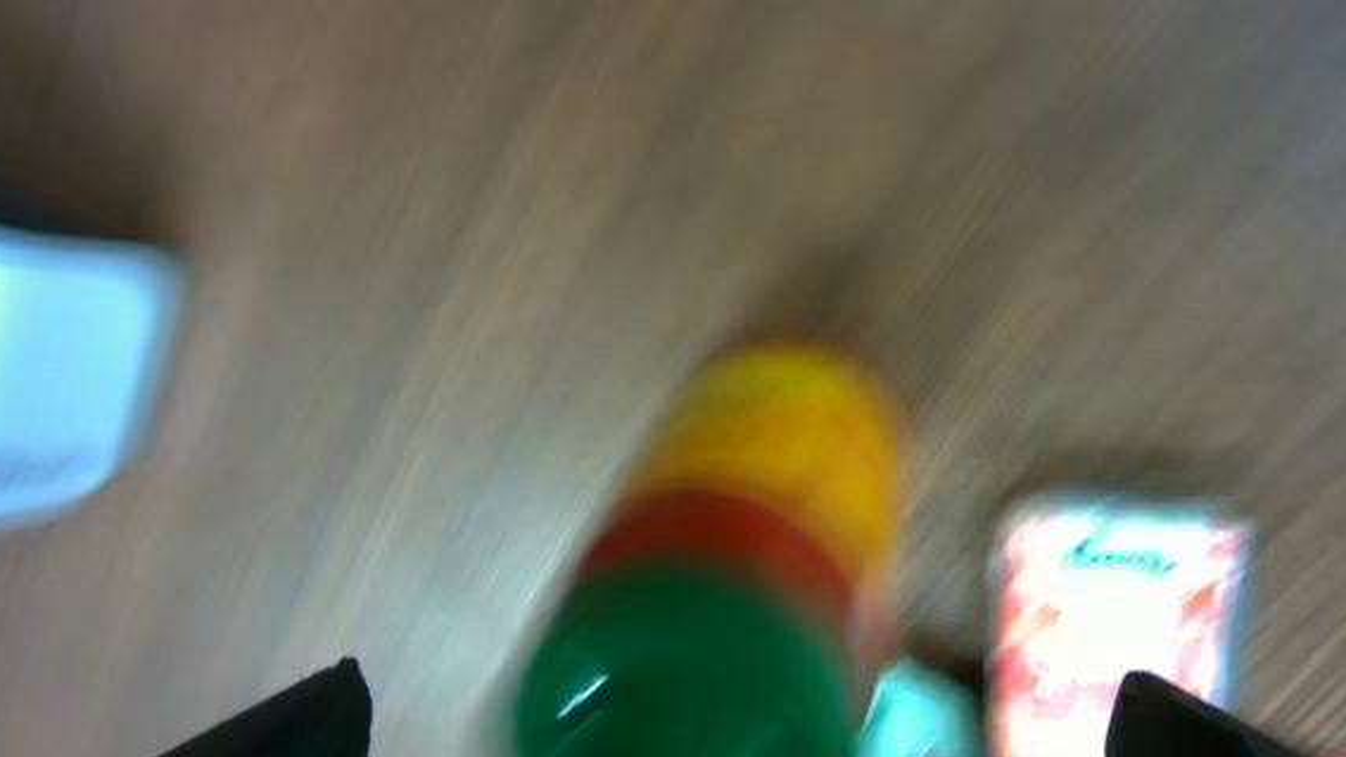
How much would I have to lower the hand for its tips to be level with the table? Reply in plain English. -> The drop is 13.5 centimeters.
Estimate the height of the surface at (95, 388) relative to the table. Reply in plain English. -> It's 1.9 centimeters up.
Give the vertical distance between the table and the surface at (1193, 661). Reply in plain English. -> Its height is 2.7 centimeters.
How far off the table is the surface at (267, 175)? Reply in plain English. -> It's 0.0 centimeters up.
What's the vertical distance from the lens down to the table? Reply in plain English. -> The camera is at 21.9 centimeters.
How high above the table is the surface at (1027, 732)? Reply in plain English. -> It's 3.0 centimeters up.
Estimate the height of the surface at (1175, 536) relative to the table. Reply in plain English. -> Its height is 2.6 centimeters.
